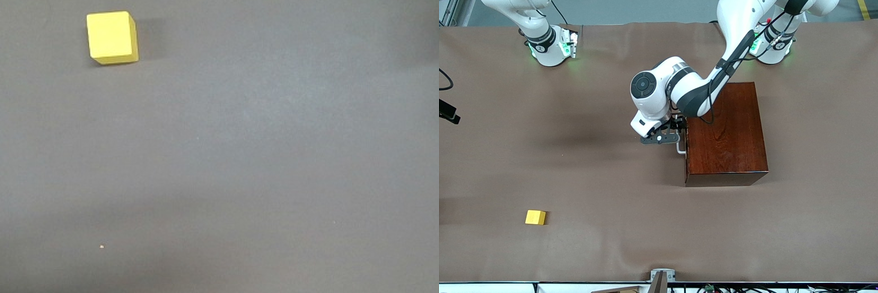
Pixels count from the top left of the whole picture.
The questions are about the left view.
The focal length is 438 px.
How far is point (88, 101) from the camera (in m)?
0.567
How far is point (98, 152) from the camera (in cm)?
57.5
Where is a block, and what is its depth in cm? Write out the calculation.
Pixel: (112, 37)
Endpoints: (110, 11), (114, 64)
Size in pixels = sqrt((114 - 110)**2 + (64 - 11)**2) = 53 px
True size ~ 6.0 cm
Depth = focal length * true size / size in pixels = 438 * 6.0 / 53 = 49.6 cm
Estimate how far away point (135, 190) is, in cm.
58.0
